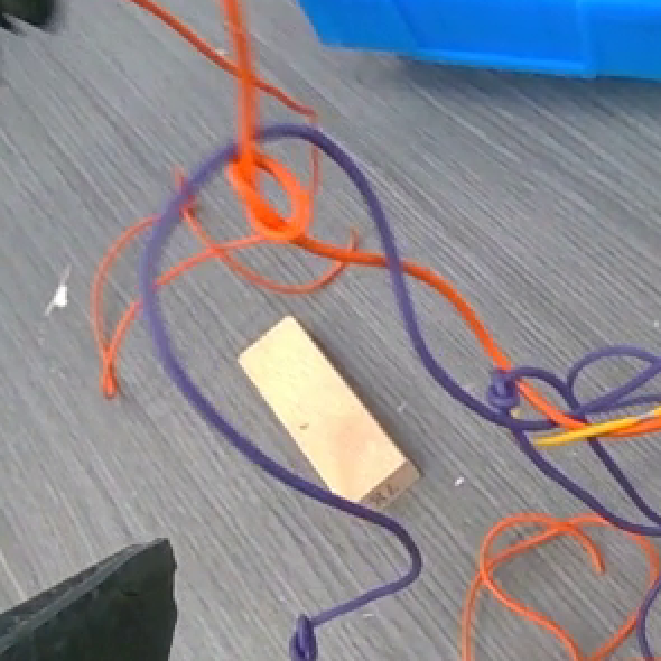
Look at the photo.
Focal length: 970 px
Input: What does the small wooden block measure across?
Output: The small wooden block: about 2.4 centimeters.
